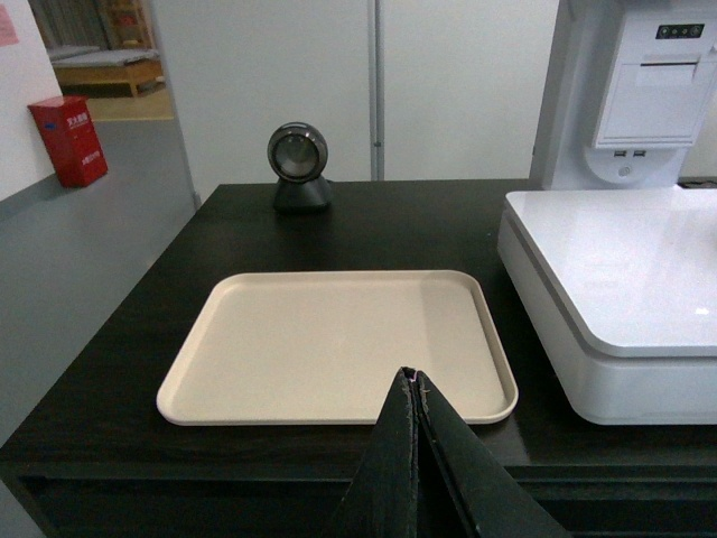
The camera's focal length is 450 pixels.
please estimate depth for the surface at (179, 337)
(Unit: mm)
Estimated at 467 millimeters.
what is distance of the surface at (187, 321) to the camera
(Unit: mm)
Its depth is about 492 millimeters.
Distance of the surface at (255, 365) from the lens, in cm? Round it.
Somewhere near 43 centimeters.
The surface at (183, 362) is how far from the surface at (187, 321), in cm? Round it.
I get 8 centimeters.
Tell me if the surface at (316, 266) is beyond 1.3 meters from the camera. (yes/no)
no
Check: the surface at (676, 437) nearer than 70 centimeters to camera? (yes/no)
yes
